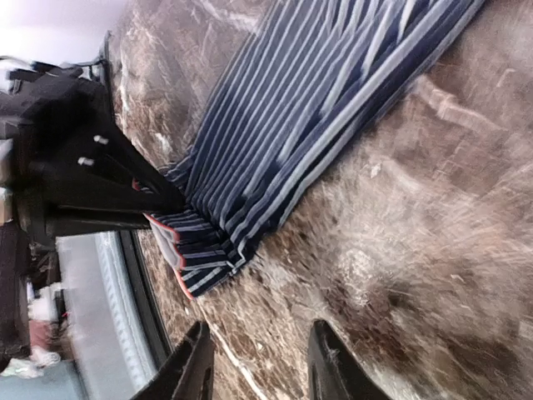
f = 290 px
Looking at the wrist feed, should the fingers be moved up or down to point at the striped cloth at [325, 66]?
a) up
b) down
a
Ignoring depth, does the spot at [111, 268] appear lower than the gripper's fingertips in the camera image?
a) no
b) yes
a
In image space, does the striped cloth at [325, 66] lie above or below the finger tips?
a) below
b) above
b
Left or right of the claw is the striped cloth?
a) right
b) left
a
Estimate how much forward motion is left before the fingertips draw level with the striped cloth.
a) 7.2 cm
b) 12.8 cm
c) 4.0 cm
a
